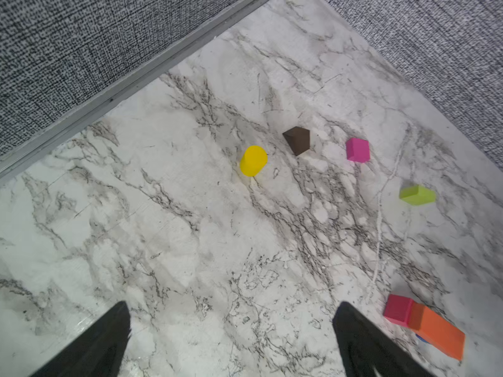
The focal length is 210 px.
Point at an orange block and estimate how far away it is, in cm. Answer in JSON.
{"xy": [439, 333], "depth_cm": 24.2}
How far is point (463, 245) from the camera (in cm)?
33.9
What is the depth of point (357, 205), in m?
0.316
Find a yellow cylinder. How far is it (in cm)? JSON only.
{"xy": [253, 161], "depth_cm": 26.3}
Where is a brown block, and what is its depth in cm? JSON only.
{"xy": [297, 136], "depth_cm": 30.1}
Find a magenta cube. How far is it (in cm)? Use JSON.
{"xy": [358, 145], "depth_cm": 32.4}
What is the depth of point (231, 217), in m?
0.271
